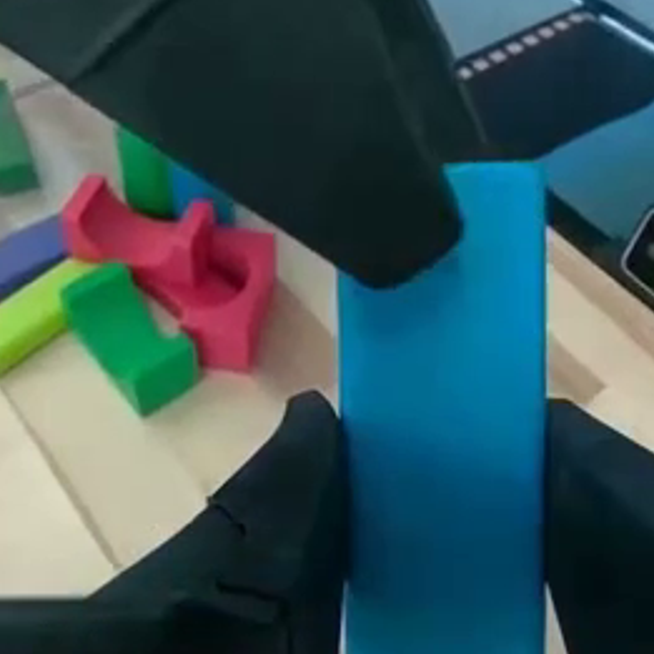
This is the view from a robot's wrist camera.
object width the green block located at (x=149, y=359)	28 mm.
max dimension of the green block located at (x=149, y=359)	64 mm.
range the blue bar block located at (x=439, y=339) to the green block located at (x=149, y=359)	257 mm.
